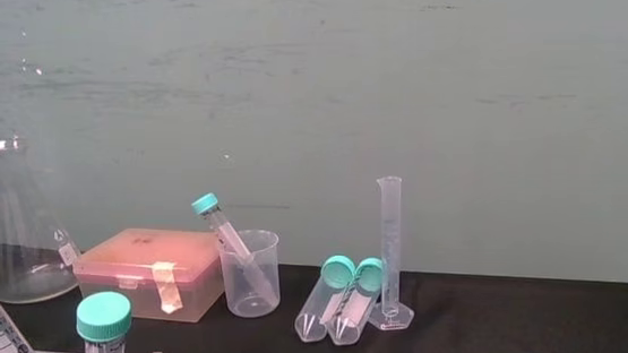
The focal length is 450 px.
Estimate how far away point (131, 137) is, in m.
0.774
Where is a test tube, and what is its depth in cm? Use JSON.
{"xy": [320, 307], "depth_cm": 40.2}
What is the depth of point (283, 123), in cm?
71.9
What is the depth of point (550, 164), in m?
0.671
